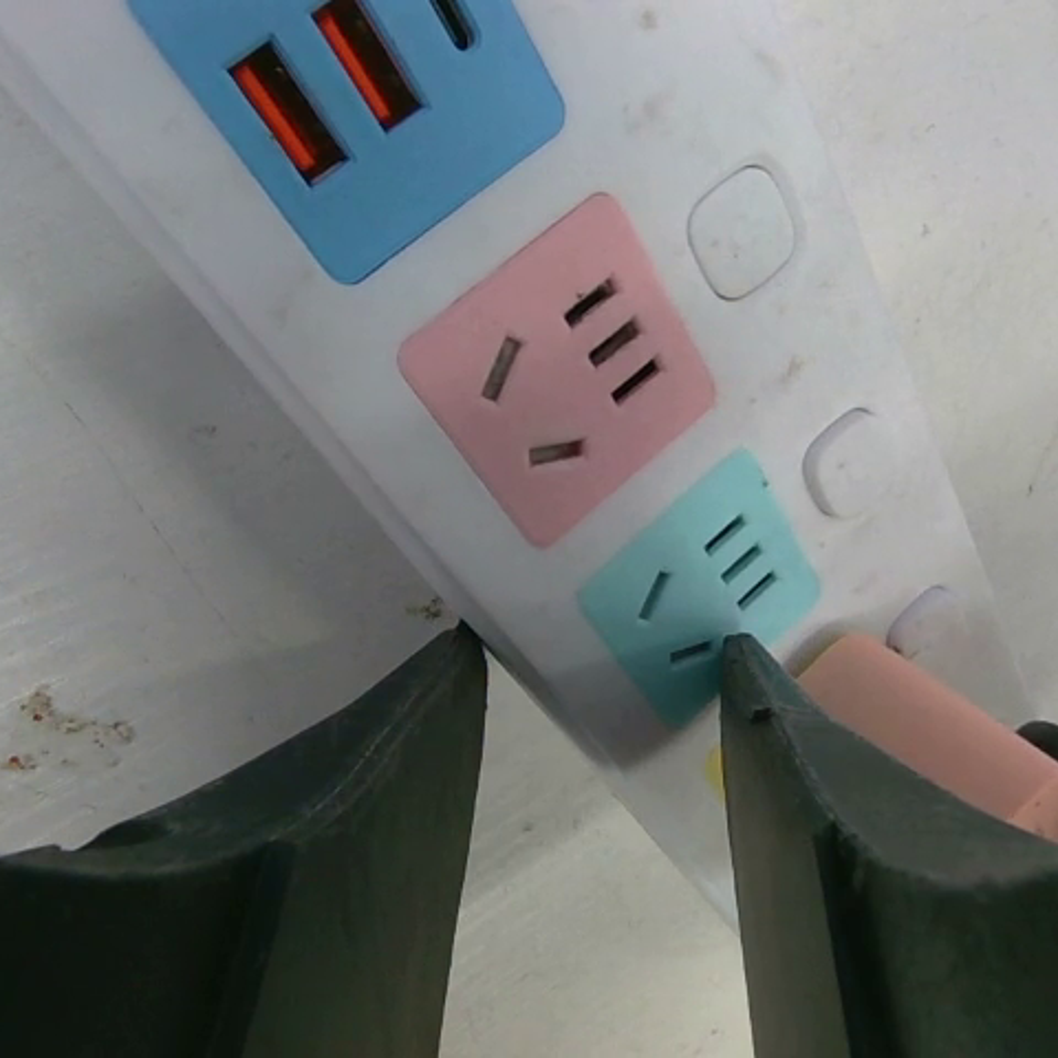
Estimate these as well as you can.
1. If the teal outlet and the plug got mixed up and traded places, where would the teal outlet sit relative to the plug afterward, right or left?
right
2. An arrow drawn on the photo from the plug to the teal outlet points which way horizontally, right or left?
left
